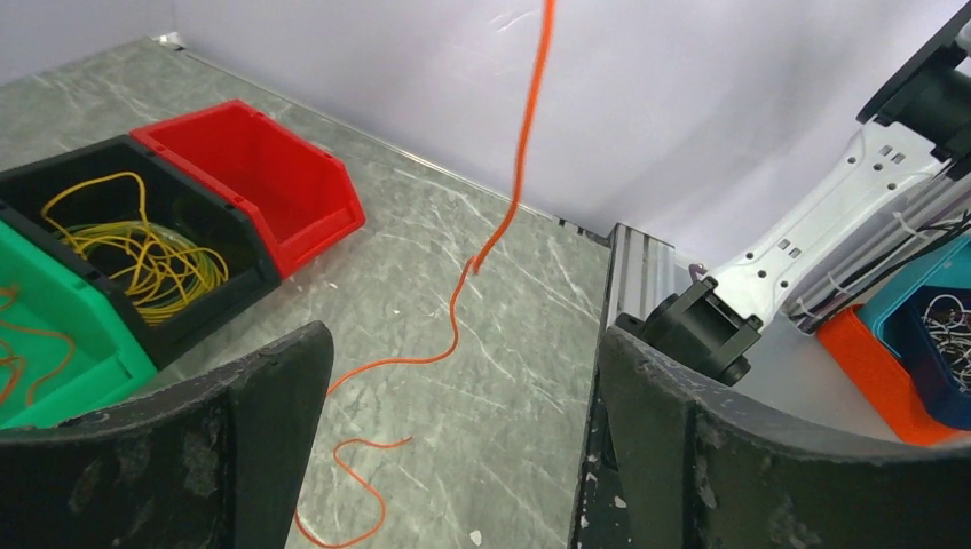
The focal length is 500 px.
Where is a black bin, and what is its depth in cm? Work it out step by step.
Position in the image: (183, 206)
Edges: (57, 156), (231, 318)
Size in pixels = sqrt((231 - 57)^2 + (318 - 156)^2) = 238 px
Actual size ≈ 18.4 cm
Distance from the camera = focal length * actual size / size in pixels = 500 * 18.4 / 238 = 38.7 cm
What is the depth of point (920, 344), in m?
0.604
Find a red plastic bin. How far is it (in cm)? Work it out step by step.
Position in the image: (284, 182)
Edges: (196, 111), (335, 242)
Size in pixels = sqrt((335 - 196)^2 + (242 - 111)^2) = 191 px
Actual size ≈ 18.6 cm
Distance from the camera = focal length * actual size / size in pixels = 500 * 18.6 / 191 = 48.7 cm
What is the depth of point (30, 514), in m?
0.054
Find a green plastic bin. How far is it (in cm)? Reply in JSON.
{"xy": [58, 303], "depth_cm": 34.0}
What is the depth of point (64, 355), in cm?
36.0
